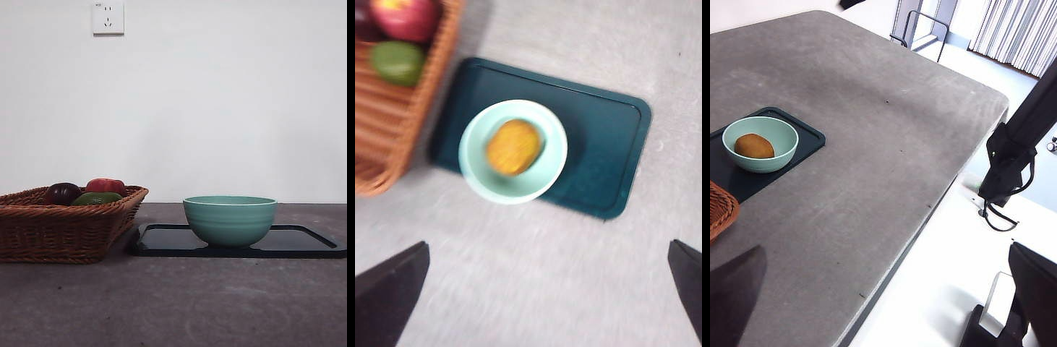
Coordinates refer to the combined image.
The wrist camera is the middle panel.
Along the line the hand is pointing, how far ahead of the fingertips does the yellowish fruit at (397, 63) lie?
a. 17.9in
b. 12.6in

b

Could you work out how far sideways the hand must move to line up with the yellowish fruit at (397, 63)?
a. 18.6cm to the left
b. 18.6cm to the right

a

